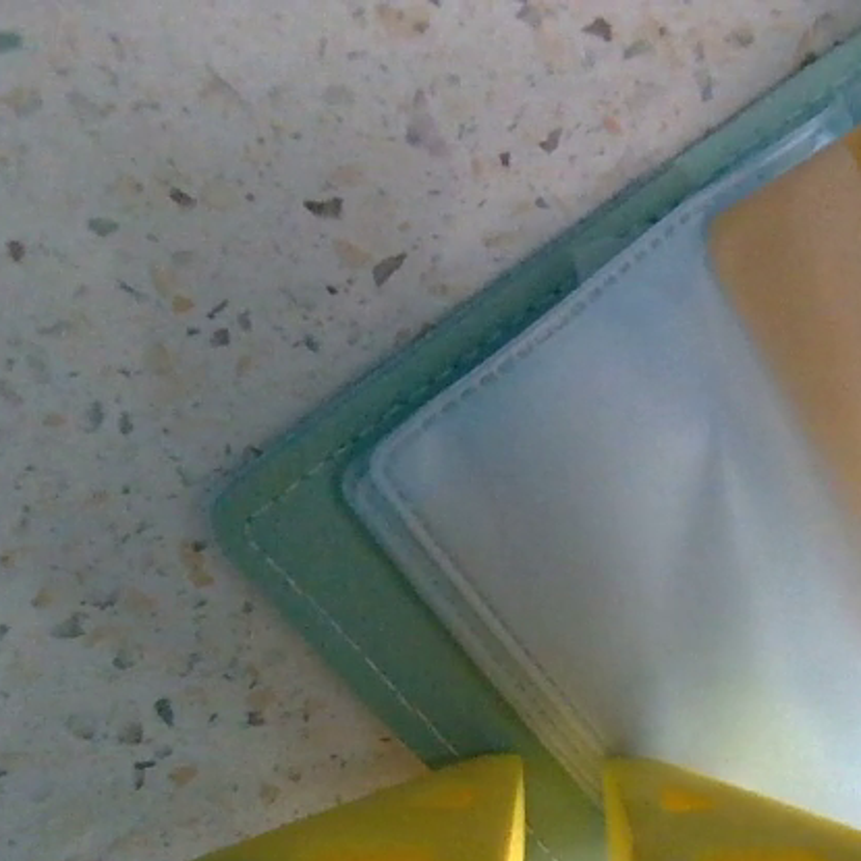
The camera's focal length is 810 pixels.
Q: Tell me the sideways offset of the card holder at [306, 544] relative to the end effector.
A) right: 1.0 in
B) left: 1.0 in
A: B
